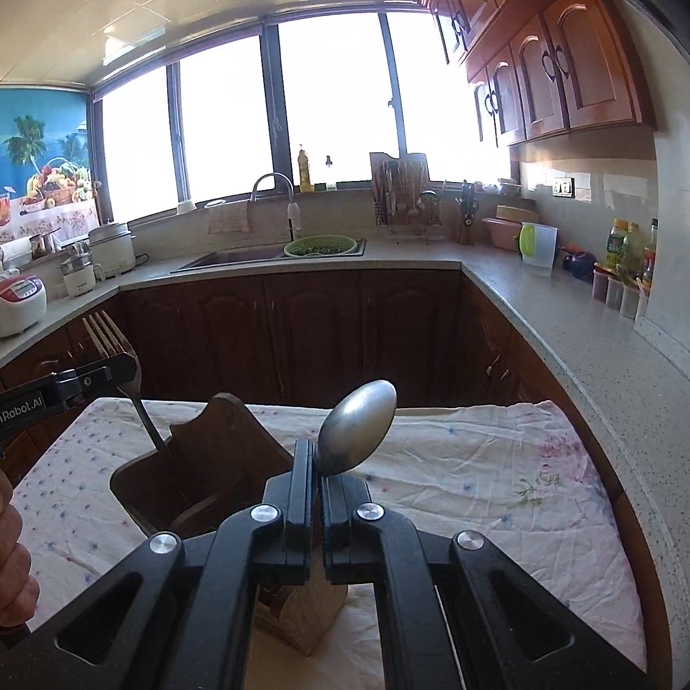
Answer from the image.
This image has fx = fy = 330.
| the spoon est. width | 2 cm |
| depth reading for the table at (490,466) | 32 cm |
| the spoon depth (from camera) | 11 cm |
| distance between the spoon at (356,429) and the wooden holder at (203,471) | 14 cm |
